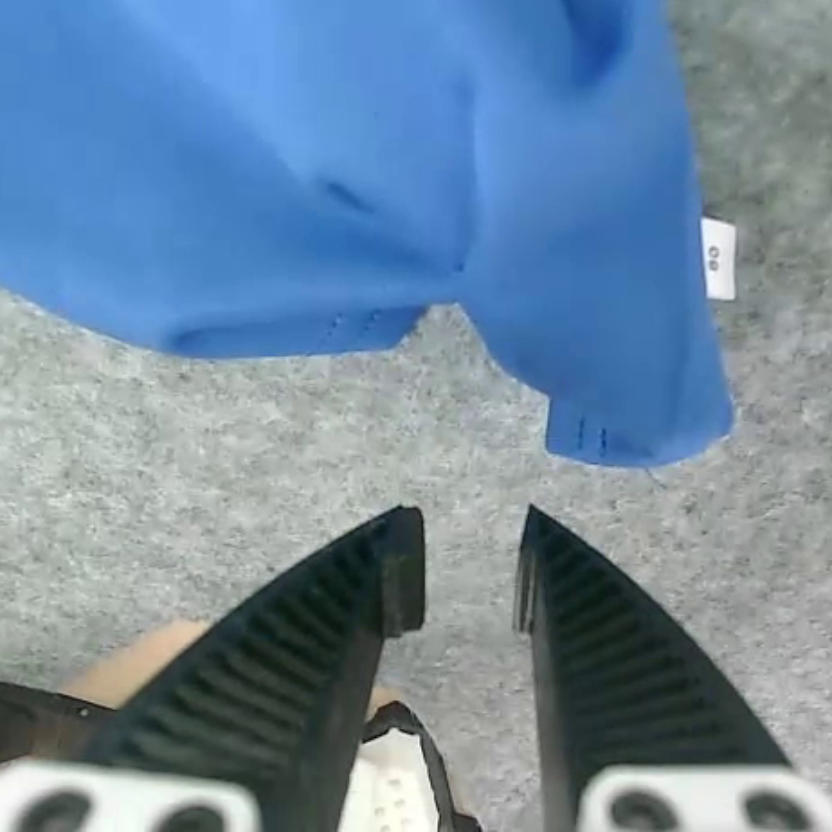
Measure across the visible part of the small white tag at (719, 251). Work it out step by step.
True span ≈ 1.8 cm
Endpoints: (719, 220), (719, 299)
Span in the image = 299 - 220 = 79 px
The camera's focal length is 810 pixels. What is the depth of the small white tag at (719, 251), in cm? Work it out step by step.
Distance from the camera = focal length · true span / span in the image = 810 · 1.8 / 79 = 18.5 cm
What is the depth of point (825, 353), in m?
0.18
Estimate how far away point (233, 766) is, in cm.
8.1
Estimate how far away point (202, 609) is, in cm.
24.4
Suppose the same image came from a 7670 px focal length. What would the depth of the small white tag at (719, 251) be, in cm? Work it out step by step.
Distance from the camera = focal length · true span / span in the image = 7670 · 1.8 / 79 = 174.8 cm
